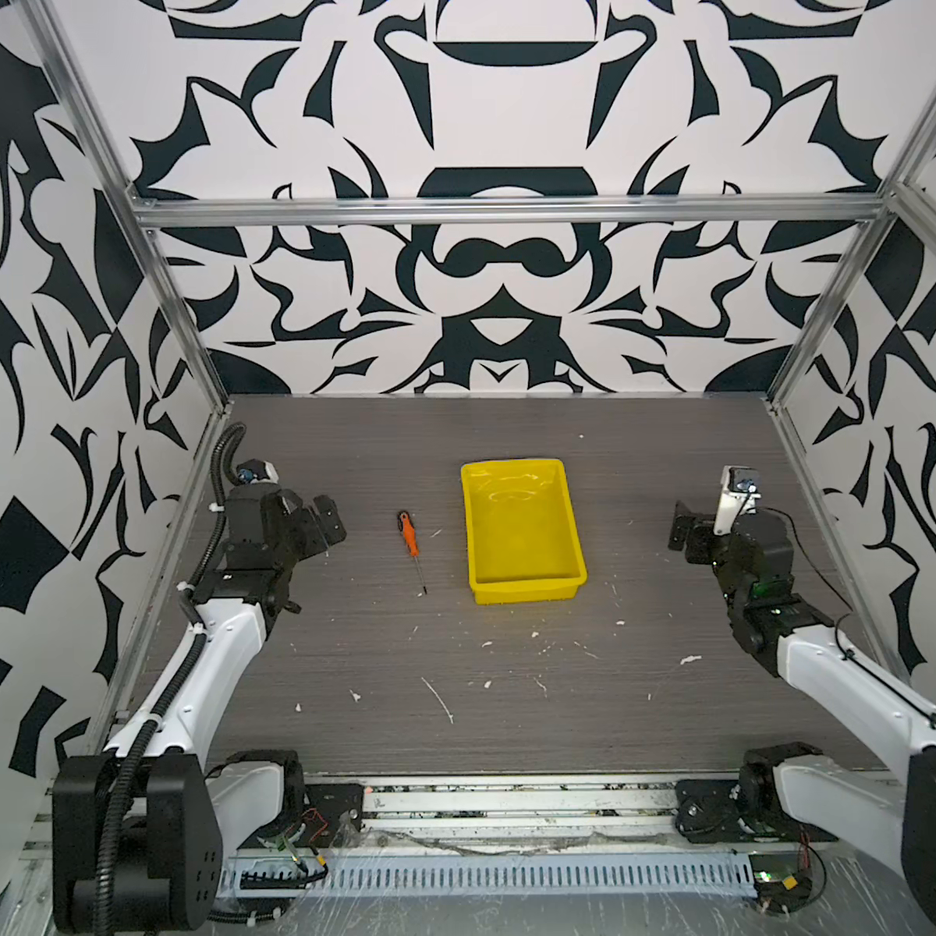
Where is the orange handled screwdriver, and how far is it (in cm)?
(411, 540), 100.3 cm
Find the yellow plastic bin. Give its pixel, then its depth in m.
(523, 536), 1.025 m
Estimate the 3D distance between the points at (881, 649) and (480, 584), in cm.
65.3
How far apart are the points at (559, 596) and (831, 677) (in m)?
0.437
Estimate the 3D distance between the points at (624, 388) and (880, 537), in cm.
53.7
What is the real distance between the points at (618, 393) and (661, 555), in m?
0.419
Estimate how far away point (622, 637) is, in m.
0.918
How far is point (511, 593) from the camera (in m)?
0.921
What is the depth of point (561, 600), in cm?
94.6
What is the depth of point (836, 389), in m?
1.094
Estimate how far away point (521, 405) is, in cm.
124.9
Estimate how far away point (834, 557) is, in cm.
103.2
